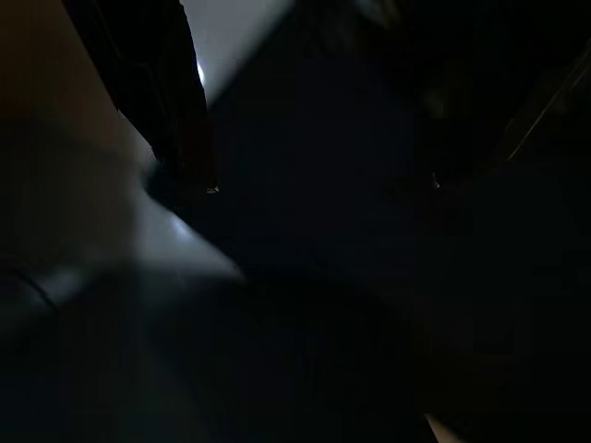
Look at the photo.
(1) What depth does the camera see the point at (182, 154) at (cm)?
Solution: 8.7
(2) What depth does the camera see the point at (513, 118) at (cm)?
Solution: 7.7
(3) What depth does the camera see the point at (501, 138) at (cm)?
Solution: 8.2
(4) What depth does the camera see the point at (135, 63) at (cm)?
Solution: 6.7
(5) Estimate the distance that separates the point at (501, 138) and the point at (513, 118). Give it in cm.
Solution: 0.6
